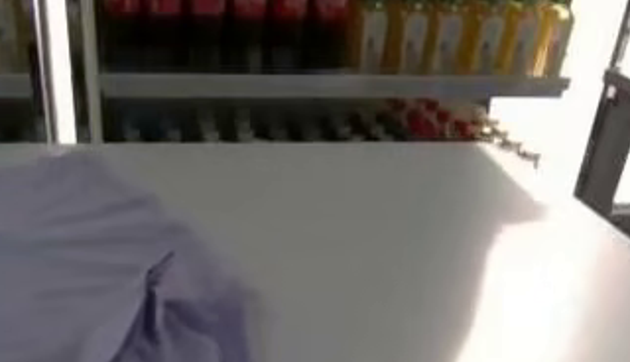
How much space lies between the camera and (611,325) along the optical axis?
0.417 meters

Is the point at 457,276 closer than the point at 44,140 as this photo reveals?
Yes

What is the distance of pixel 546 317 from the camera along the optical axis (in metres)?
0.418

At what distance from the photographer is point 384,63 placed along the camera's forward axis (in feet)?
4.078

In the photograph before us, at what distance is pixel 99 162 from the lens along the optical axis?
0.579m

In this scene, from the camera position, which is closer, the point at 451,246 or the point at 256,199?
the point at 451,246

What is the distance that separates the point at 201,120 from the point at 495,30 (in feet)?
1.915

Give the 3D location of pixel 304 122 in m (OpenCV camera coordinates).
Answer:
(-0.025, -0.121, 1.428)

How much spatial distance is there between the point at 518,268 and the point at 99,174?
1.147ft

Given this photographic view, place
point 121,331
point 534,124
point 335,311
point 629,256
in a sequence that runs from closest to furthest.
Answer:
point 121,331
point 335,311
point 629,256
point 534,124

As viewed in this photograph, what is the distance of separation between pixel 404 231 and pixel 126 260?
0.213 meters

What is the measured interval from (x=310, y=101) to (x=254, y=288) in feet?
3.578

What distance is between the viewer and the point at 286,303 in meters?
0.406

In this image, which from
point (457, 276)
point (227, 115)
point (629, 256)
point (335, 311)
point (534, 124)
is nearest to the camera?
point (335, 311)

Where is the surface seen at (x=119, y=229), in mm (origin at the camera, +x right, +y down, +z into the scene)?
(-144, 36, 472)

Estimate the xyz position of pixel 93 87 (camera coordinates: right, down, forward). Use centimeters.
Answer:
(-36.2, -15.1, 107.5)

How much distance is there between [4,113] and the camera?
4.266 feet

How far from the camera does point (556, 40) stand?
4.221 ft

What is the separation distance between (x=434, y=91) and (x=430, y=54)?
0.068m

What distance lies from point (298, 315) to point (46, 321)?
0.485 feet

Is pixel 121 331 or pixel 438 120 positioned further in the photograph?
pixel 438 120

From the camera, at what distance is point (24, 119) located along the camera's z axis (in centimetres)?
130.8

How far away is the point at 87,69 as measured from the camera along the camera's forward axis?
1.055 meters
